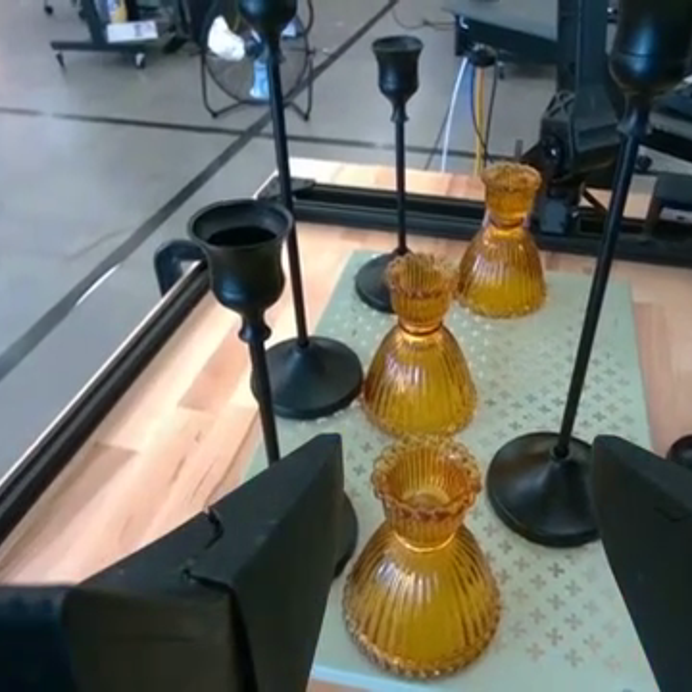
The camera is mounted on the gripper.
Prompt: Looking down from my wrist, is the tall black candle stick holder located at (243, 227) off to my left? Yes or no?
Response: Yes.

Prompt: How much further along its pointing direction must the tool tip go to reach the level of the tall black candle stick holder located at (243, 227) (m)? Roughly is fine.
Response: Around 0.11 meters to go.

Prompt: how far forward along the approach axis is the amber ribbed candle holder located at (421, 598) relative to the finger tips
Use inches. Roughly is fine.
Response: That'd be 5 inches.

